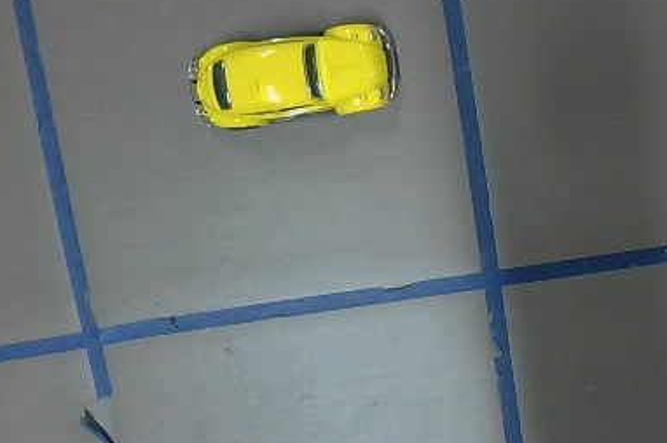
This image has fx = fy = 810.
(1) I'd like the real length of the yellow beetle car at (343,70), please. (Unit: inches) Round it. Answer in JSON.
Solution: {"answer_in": 5}
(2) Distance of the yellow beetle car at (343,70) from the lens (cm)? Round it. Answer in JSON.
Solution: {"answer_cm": 43}
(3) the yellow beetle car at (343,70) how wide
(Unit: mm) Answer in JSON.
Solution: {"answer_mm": 43}
